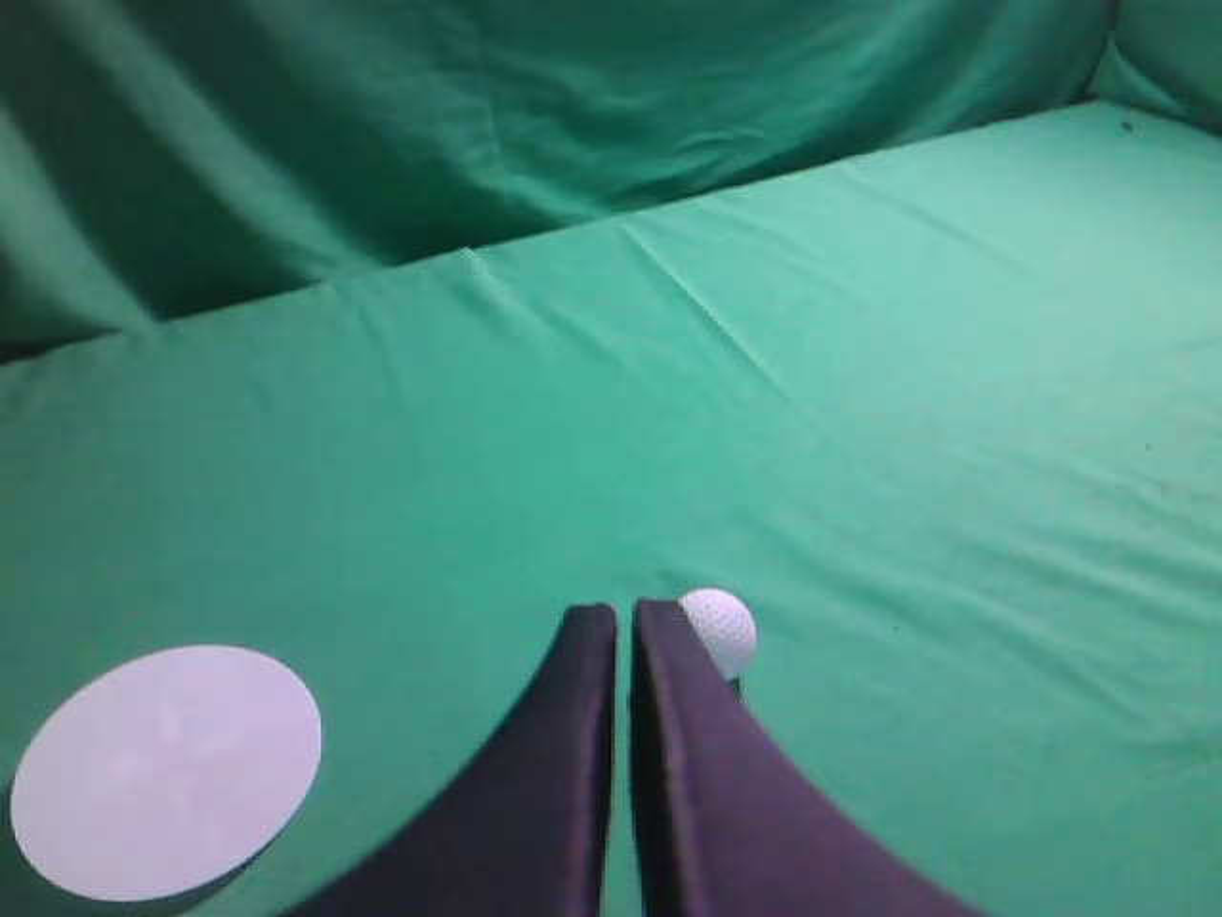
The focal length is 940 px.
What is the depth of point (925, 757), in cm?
38.2
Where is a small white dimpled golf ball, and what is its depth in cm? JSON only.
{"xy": [722, 621], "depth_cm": 39.8}
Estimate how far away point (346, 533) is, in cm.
51.3
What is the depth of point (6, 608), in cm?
48.2
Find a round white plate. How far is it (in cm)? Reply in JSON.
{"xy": [167, 772], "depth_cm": 39.2}
